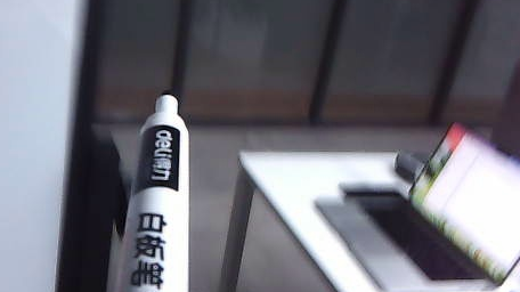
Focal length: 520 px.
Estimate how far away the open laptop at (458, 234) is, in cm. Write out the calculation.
True size ≈ 30.6 cm
Edge pixels: (422, 169), (488, 288)
Size in the image = √((488 - 422)² + (288 - 169)²) = 136 px
Distance from the camera = focal length × true size / size in the image = 520 × 30.6 / 136 = 117.0 cm
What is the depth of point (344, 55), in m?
3.307
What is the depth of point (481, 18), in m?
3.370
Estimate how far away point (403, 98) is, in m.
3.501
